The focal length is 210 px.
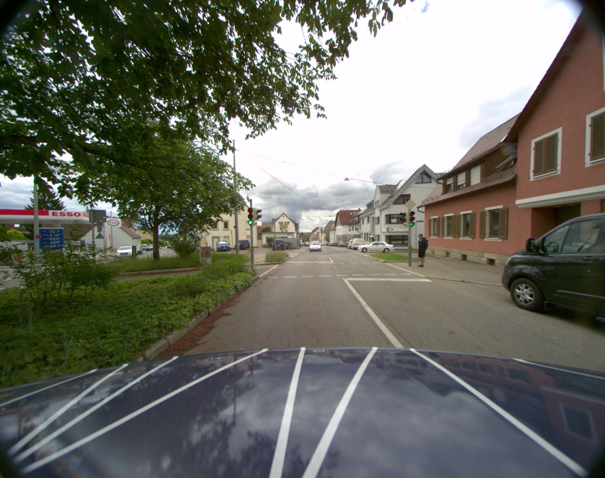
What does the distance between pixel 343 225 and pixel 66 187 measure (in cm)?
7485

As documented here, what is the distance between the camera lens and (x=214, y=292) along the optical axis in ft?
16.8

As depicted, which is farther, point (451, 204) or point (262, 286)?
point (451, 204)

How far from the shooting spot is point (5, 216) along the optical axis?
21938 millimetres

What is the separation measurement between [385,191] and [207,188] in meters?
33.3

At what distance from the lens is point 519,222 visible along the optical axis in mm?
9755

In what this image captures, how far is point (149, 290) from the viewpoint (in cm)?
611

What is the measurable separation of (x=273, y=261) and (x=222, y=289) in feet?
25.1

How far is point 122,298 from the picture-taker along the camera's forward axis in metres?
5.12

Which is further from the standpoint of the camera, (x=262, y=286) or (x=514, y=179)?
(x=514, y=179)

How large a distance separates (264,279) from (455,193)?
14.1 m

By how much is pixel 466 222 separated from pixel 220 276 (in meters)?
15.2

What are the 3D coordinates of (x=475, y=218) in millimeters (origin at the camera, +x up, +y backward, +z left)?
(1332, -12595, -10182)

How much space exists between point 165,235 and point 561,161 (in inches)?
766

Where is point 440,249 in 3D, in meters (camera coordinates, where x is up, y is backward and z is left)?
(-0.67, -16.53, -10.66)

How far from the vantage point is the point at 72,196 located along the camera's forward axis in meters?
4.64

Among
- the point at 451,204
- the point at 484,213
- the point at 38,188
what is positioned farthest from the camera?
the point at 451,204

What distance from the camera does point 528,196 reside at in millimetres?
9021

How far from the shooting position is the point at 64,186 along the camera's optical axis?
429 cm

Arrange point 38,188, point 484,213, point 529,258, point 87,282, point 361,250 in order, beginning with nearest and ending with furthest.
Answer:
point 38,188
point 87,282
point 529,258
point 484,213
point 361,250

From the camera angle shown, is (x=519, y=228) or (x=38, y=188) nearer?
(x=38, y=188)

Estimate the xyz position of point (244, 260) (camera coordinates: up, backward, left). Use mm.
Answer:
(-1256, -13776, 3845)

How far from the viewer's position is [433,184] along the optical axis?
95.5 feet
